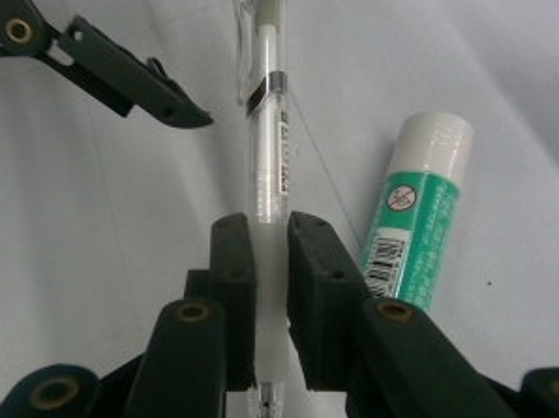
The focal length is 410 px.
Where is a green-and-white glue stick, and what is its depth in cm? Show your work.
Pixel: (402, 255)
Endpoints: (382, 197), (450, 215)
Span in the image = √((450 - 382)² + (215 - 197)²) = 70 px
True span ≈ 2.3 cm
Distance from the camera = focal length × true span / span in the image = 410 × 2.3 / 70 = 13.5 cm
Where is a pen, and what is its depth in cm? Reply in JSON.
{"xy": [269, 186], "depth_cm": 9.0}
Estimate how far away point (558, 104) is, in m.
0.17
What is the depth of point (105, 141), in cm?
18.8
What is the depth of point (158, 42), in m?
0.20
